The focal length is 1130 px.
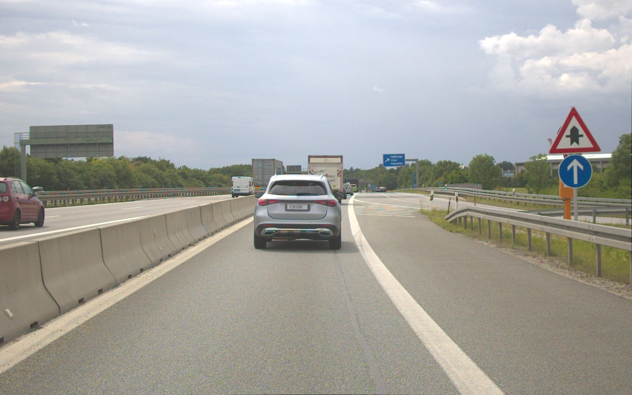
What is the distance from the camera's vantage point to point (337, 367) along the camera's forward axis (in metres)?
9.12

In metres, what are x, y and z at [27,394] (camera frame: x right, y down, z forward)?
(-2.01, 1.40, 7.92)

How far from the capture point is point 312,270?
61.2ft

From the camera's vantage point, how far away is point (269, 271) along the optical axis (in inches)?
716

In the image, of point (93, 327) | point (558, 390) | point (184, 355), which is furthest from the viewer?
point (93, 327)

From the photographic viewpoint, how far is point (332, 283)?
1634cm

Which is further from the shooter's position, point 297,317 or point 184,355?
point 297,317

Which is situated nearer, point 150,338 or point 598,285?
point 150,338

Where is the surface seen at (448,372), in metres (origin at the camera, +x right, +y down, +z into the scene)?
(1.05, 1.40, 8.84)

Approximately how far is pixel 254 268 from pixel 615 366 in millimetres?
10271

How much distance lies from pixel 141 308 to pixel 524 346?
192 inches

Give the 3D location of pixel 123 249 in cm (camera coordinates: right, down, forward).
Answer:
(-286, 84, 1694)

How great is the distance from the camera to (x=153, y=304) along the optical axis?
44.2 ft

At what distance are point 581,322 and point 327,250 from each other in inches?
474

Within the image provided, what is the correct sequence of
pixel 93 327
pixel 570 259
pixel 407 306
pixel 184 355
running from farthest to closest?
pixel 570 259
pixel 407 306
pixel 93 327
pixel 184 355

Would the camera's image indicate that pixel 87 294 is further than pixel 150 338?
Yes

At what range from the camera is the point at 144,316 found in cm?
1244

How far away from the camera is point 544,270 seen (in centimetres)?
1900

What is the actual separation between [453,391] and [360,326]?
357 cm

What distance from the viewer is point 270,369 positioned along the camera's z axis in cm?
895

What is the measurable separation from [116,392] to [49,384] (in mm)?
657

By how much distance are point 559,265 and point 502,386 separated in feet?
40.0

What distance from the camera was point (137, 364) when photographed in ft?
30.1
